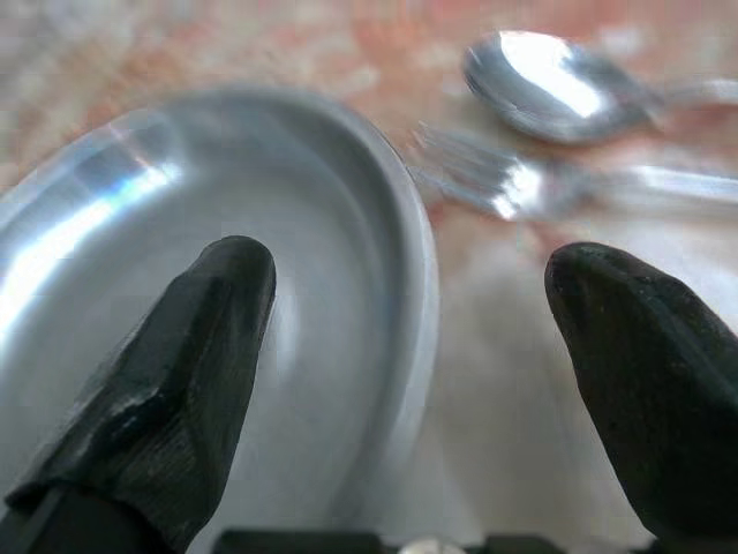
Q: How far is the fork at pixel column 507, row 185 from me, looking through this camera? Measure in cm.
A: I'd estimate 13.6 centimeters.
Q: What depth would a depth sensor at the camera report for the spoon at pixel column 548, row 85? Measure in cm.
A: It's roughly 13.5 centimeters from the lens.
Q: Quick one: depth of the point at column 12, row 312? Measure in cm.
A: About 16.9 centimeters from the camera.
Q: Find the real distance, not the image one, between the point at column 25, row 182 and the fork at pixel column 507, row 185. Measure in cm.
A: It's about 17.4 centimeters.
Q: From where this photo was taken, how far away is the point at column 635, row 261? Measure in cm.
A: It's roughly 8.0 centimeters from the lens.
